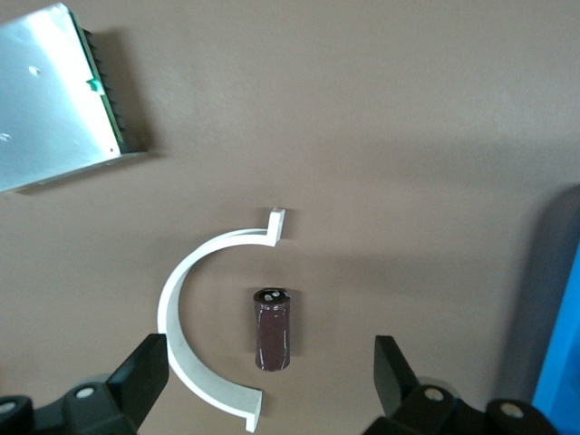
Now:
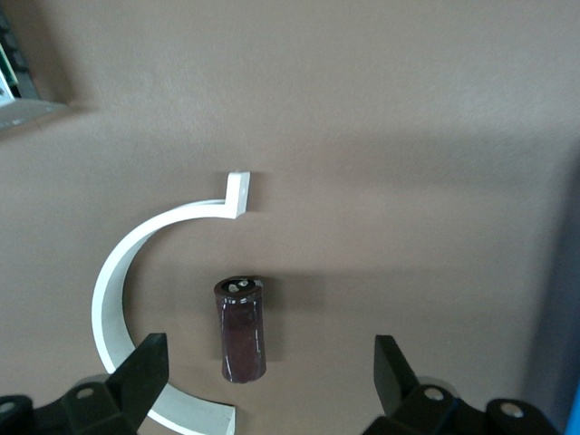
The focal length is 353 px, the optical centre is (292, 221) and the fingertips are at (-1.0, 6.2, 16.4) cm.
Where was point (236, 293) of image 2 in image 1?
[271, 301]
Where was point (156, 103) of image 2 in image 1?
[213, 151]
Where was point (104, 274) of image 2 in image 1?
[168, 286]
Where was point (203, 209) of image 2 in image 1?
[249, 238]
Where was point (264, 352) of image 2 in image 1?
[289, 348]
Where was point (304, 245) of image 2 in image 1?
[325, 265]
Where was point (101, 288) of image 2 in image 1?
[166, 297]
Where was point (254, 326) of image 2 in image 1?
[283, 327]
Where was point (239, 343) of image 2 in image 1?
[271, 341]
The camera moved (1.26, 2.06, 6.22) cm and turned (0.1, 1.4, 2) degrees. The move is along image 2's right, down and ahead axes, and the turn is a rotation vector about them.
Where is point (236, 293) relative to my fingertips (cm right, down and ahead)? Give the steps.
Same point in image 1: (271, 301)
Lens distortion: small
With the camera's turn undone = (271, 301) rotated by (-0.1, -1.4, -2) degrees = (265, 303)
Parallax in x = 265 − 236 = 29 px
Pixels from centre = 265 − 292 = -27 px
Depth = (focal length × move right − pixels from centre × move ahead) ÷ parallax = (353 × 1.26 − (-27) × 6.22) ÷ 29 = (444.78 − (-167.94)) ÷ 29 = 612.72 ÷ 29 = 21.1 cm
Right of the camera = (x − centre x) × depth ÷ focal length = (236 − 292) × 21.1 ÷ 353 = -3.3 cm
Down from the camera = (y − centre y) × depth ÷ focal length = (293 − 221) × 21.1 ÷ 353 = 4.3 cm
From the fingertips = (right, down, depth) − fingertips = (-3.3, 4.3, 21.1) − (-1.0, 6.2, 16.4) = (-2.3, -1.9, 4.7) cm
Would closing now pinch that exact spot? no
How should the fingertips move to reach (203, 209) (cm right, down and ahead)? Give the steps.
Same point in image 1: (249, 238)
Lens distortion: small
With the camera's turn undone = (249, 238) rotated by (-0.1, -1.4, -2) degrees = (241, 240)
Parallax in x = 241 − 203 = 38 px
Pixels from centre = 241 − 292 = -51 px
Depth = (focal length × move right − pixels from centre × move ahead) ÷ parallax = (353 × 1.26 − (-51) × 6.22) ÷ 38 = (444.78 − (-317.22)) ÷ 38 = 762 ÷ 38 = 20.1 cm
Right of the camera = (x − centre x) × depth ÷ focal length = (203 − 292) × 20.1 ÷ 353 = -5.1 cm
Down from the camera = (y − centre y) × depth ÷ focal length = (209 − 221) × 20.1 ÷ 353 = -0.7 cm
From the fingertips = (right, down, depth) − fingertips = (-5.1, -0.7, 20.1) − (-1.0, 6.2, 16.4) = (-4.1, -6.9, 3.7) cm
Would closing now pinch that exact spot? no
